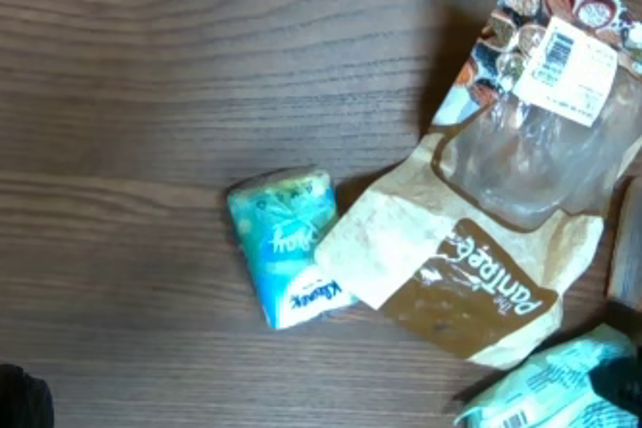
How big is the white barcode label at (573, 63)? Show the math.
True size ≈ 3.8 cm
Edges: (551, 110), (588, 35)
Size in pixels = √((588 - 551)² + (110 - 35)²) = 84 px
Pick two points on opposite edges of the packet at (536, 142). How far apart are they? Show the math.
True size ≈ 18.9 cm
Edges: (409, 328), (627, 10)
Size in pixels = √((627 - 409)² + (328 - 10)²) = 386 px
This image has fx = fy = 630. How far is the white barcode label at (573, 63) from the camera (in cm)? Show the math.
Depth = focal length × true size / size in pixels = 630 × 3.8 / 84 = 28.5 cm
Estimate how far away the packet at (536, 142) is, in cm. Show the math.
Depth = focal length × true size / size in pixels = 630 × 18.9 / 386 = 30.8 cm
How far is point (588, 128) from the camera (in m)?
0.313
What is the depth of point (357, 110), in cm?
34.3
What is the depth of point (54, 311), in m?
0.326
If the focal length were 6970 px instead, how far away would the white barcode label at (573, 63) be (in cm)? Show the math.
Depth = focal length × true size / size in pixels = 6970 × 3.8 / 84 = 315.3 cm
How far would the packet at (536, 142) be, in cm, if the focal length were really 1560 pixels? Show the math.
Depth = focal length × true size / size in pixels = 1560 × 18.9 / 386 = 76.4 cm
